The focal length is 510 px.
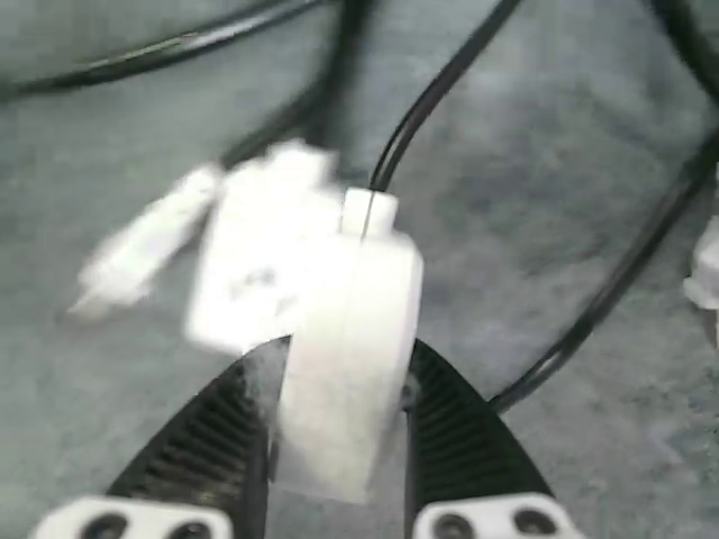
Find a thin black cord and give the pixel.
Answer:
(434, 92)

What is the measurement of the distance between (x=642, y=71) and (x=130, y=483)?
0.135 metres

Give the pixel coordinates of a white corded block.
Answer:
(348,302)

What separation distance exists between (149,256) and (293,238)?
1.57 inches

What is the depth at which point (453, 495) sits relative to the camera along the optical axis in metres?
0.081

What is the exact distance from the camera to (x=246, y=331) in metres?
0.132

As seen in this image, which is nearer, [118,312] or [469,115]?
[469,115]

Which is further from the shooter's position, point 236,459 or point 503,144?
point 503,144

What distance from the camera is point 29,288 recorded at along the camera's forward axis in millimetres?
148

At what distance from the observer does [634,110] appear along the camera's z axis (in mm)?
124

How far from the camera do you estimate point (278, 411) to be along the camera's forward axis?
0.346 ft

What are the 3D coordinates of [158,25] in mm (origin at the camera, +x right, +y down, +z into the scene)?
(-49, -57, 117)

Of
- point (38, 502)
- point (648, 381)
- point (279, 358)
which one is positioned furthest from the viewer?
point (38, 502)

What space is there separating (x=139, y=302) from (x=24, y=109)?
0.190 ft

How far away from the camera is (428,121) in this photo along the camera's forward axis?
12.5 cm

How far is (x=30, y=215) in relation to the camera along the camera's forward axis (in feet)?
0.453

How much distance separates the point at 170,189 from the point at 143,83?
26 millimetres

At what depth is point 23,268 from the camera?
0.476ft

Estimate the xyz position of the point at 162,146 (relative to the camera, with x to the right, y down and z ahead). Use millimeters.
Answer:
(-53, -32, 129)
